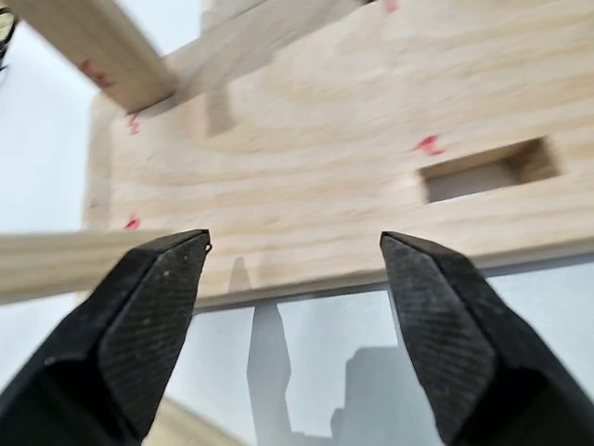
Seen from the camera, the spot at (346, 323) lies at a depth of 11.7 centimetres.
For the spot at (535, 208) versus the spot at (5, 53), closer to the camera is the spot at (535, 208).
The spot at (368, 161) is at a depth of 11.7 centimetres.
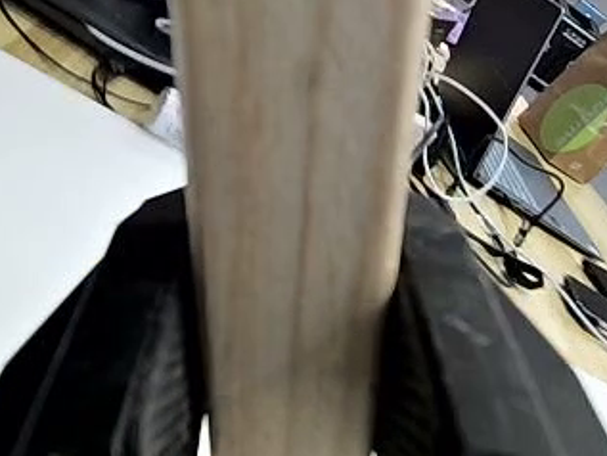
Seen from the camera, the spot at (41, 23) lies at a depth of 46.3 centimetres.
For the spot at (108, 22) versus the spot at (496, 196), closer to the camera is the spot at (108, 22).
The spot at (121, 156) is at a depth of 39.3 centimetres.
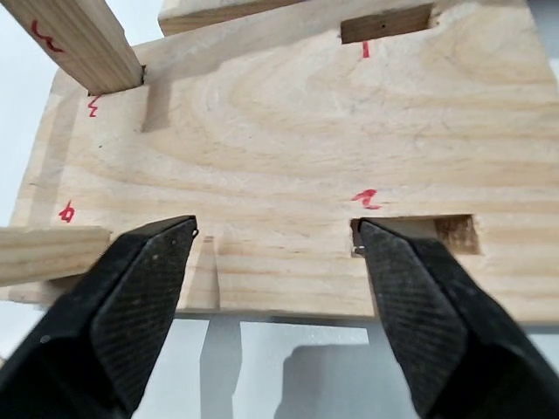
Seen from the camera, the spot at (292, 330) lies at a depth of 11.4 centimetres.
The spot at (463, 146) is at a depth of 10.6 centimetres.
